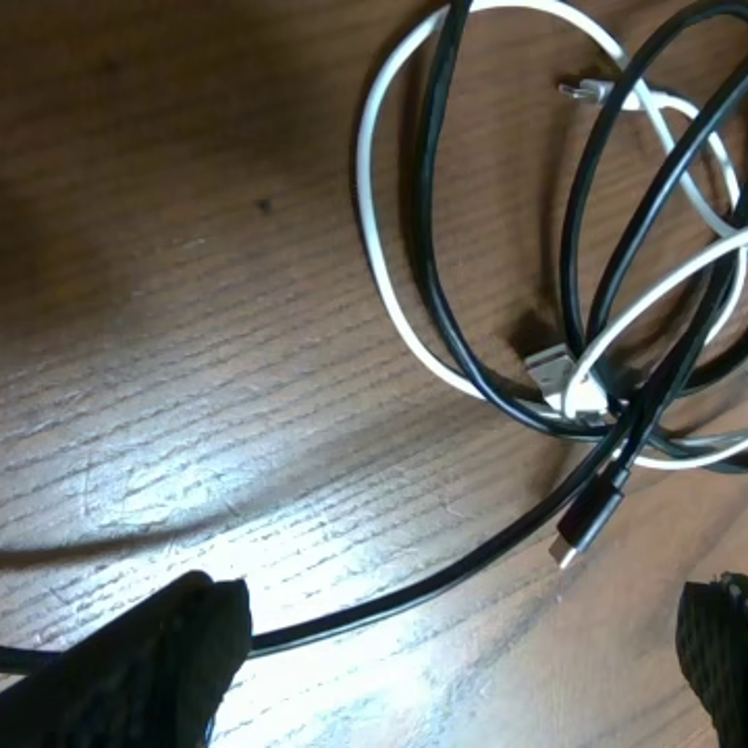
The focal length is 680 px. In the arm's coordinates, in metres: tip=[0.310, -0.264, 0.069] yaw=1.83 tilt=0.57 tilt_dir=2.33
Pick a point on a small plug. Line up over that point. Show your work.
Small plug: at (591, 512)
Where the gripper would land: (306, 459)
Offset right in the image ~ 0.071 m
Offset up in the image ~ -0.020 m
Image right, in the arm's axes = (cos(yaw), sin(yaw)) = (cos(1.83), sin(1.83)) = (-0.256, 0.967)
Image up, in the arm's axes = (-sin(yaw), cos(yaw)) = (-0.967, -0.256)
Move = offset right * image right + offset up * image up = 0.071 * (-0.256, 0.967) + (-0.020) * (-0.967, -0.256) = (0.001, 0.074) m
Goal = tip + move = (0.310, -0.264) + (0.001, 0.074) = (0.311, -0.190) m
Distance to move = sqrt(0.001**2 + 0.074**2) = 0.074 m
Lined up to begin with (within 0.02 m)? 0.074 >= 0.02, so no
